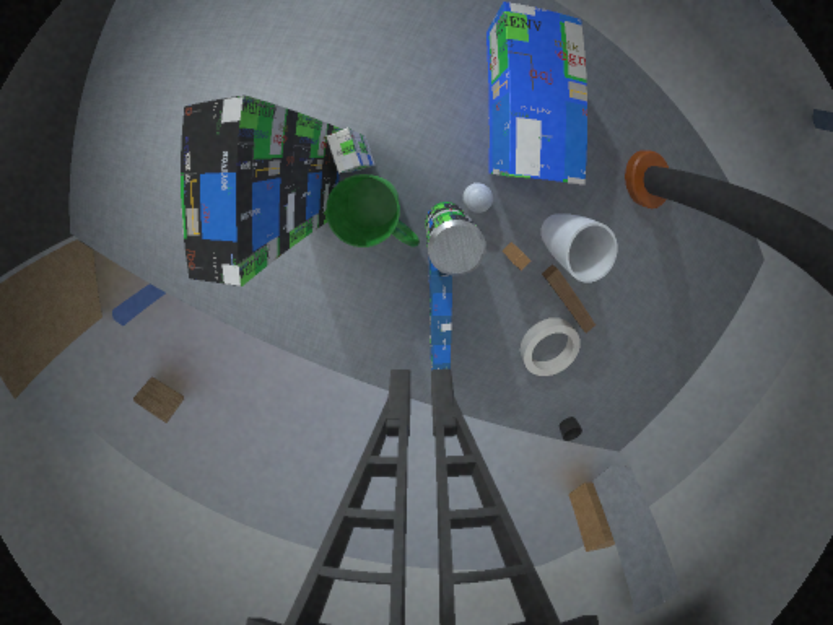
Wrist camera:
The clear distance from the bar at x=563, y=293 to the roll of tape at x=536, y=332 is 0.5 in.
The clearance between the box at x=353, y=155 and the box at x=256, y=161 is 0.3 in.
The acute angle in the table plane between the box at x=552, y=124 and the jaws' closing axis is 90°.
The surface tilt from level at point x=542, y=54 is 0°.
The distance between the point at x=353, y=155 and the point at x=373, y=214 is 4.7 in.
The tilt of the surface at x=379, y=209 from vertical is 90°.
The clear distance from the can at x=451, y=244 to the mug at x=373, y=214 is 0.4 in.
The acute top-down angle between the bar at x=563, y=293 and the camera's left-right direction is 44°.
